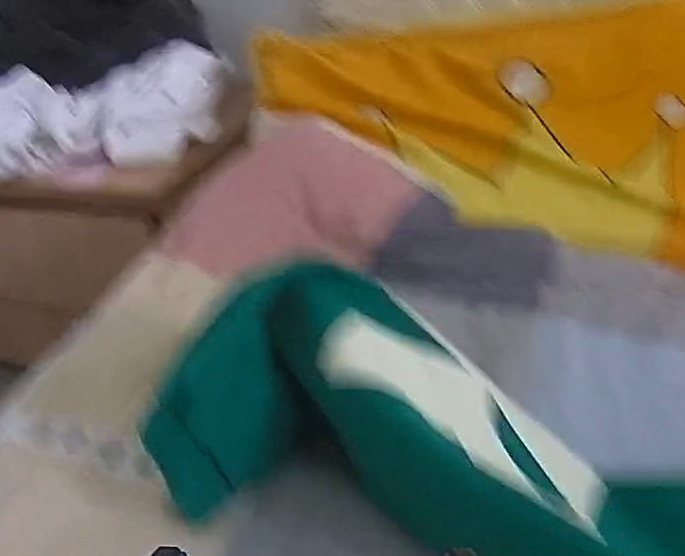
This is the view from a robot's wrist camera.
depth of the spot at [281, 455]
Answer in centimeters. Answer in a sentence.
Along the camera's viewing axis, the spot at [281, 455] is 47.0 centimeters out.
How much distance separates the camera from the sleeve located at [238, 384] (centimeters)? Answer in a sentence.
From where the picture was taken, the sleeve located at [238, 384] is about 43.7 centimeters away.
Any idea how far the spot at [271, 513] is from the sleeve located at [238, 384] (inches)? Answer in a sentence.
The straight-line distance between the spot at [271, 513] and the sleeve located at [238, 384] is 3.3 inches.
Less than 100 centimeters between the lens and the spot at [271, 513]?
Yes
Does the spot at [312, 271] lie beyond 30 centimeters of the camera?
Yes
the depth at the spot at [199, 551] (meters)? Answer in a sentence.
The camera sees the spot at [199, 551] at a depth of 0.416 meters.
